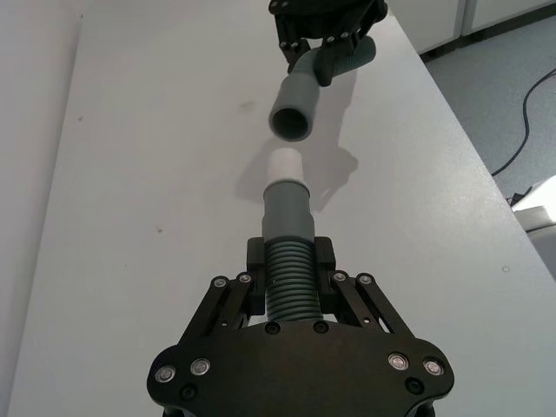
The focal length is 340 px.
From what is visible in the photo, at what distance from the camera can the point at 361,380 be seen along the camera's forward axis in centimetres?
10.2

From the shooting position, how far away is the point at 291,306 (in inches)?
6.04

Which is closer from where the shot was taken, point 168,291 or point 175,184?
point 168,291

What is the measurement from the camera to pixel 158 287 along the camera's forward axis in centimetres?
34.3

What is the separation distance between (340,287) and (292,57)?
0.184 metres

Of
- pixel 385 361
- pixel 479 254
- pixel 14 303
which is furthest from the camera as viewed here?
pixel 14 303

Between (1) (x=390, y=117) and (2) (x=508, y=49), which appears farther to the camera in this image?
(2) (x=508, y=49)

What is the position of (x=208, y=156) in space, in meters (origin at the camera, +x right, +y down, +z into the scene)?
(-0.085, -0.066, 0.426)

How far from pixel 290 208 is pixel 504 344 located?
0.653ft

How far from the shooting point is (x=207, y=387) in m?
0.101

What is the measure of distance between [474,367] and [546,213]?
38.4 centimetres

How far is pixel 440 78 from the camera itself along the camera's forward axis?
1421 millimetres

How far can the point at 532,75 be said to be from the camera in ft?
4.344

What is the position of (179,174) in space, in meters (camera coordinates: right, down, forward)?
(-0.121, -0.044, 0.423)

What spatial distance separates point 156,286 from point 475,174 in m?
0.330

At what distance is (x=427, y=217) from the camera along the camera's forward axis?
0.313 m

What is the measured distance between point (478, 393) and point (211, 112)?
0.420m

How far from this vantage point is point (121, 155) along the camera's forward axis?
0.466 metres

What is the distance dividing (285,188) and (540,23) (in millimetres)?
1893

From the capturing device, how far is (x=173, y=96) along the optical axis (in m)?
0.508

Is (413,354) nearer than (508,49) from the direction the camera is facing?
Yes

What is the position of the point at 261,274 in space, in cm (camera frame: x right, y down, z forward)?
(-0.7, 3.0, 16.0)

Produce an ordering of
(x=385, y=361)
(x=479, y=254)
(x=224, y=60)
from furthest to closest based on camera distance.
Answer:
(x=224, y=60), (x=479, y=254), (x=385, y=361)
